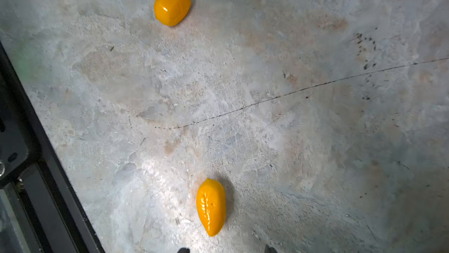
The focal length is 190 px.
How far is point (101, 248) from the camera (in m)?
0.17
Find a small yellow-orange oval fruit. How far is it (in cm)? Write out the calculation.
Position in the image: (211, 192)
Endpoints: (197, 208), (225, 206)
Apparent span = sqrt((225 - 197)^2 + (208 - 206)^2) = 28 px
Actual span: about 2.2 cm
Distance from the camera = focal length * actual span / apparent span = 190 * 2.2 / 28 = 14.9 cm
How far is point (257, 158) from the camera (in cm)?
16.3
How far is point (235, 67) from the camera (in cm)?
17.6
